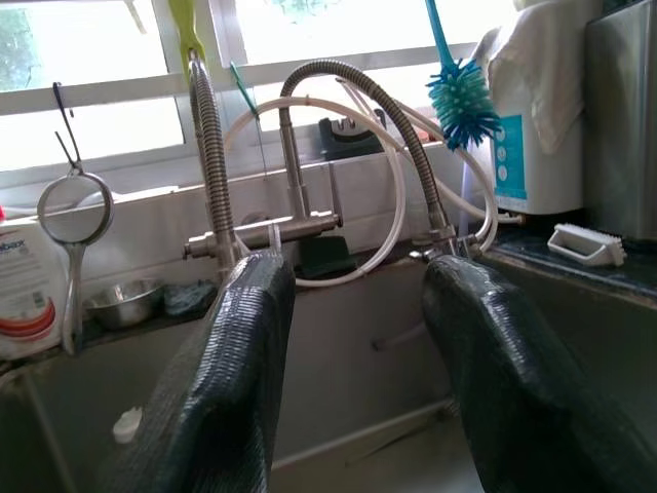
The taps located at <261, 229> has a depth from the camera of 18.5 inches.
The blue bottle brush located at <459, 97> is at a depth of 16.3 inches.
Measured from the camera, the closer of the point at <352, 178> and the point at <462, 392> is the point at <462, 392>.
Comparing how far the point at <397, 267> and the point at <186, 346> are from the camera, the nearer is the point at <186, 346>.
